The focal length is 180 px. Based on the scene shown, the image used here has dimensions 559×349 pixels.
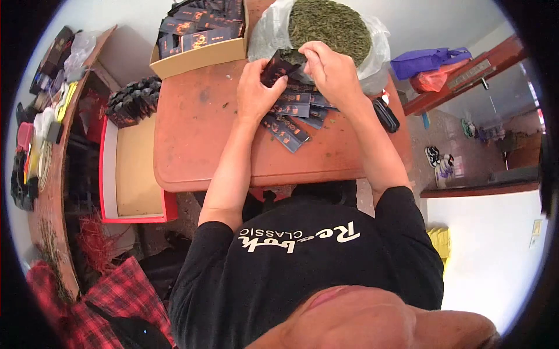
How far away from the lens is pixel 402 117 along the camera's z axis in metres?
0.468

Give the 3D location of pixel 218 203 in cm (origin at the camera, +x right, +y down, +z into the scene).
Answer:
(-12.3, 5.9, 33.8)

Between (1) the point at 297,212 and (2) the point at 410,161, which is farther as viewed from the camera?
(2) the point at 410,161

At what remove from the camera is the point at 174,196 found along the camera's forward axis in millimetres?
509

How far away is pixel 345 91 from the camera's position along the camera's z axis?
0.232m

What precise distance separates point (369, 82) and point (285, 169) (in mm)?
336

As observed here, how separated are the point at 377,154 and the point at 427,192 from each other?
5.857 ft

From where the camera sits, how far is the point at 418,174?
1.416m

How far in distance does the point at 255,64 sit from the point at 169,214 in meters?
0.473

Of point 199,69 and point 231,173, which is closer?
point 231,173

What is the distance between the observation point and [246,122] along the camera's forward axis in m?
0.334

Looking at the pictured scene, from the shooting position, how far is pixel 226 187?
343 millimetres

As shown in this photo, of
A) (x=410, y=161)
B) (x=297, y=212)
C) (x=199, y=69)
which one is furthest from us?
(x=410, y=161)

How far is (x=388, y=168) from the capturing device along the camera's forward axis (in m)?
0.286

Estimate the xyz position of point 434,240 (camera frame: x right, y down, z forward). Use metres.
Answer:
(1.282, 0.554, 0.986)

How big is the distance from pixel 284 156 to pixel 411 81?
756mm

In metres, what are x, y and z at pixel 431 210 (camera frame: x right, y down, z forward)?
(1.448, 0.352, 1.236)

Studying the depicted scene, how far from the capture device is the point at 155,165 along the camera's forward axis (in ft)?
1.281

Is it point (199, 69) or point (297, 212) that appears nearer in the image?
point (297, 212)

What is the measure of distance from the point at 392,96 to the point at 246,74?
0.473 meters

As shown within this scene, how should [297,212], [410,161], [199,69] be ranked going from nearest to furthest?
[297,212] < [199,69] < [410,161]

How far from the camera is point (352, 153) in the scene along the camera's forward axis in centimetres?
43.8

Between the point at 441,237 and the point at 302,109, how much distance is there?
5.196 feet
